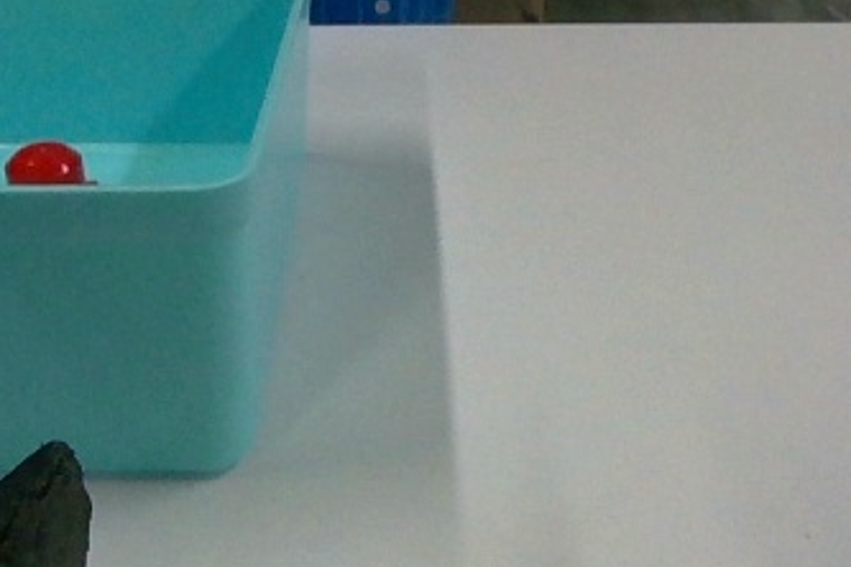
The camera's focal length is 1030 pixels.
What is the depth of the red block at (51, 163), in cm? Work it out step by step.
Physical span ≈ 2.6 cm
Endpoints: (6, 163), (83, 163)
Span in pixels = 83 − 6 = 77 px
Distance = focal length × physical span ÷ span in pixels = 1030 × 2.6 ÷ 77 = 34.8 cm
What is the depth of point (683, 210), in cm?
45.4
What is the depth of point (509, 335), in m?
0.373
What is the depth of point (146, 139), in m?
0.490
